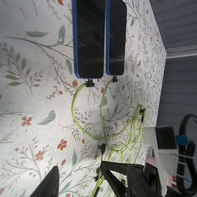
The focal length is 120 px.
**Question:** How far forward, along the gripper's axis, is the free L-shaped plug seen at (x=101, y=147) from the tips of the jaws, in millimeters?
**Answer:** The free L-shaped plug seen at (x=101, y=147) is 135 mm ahead.

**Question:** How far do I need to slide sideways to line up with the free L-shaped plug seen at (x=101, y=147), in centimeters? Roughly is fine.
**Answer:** Approximately 2 cm right.

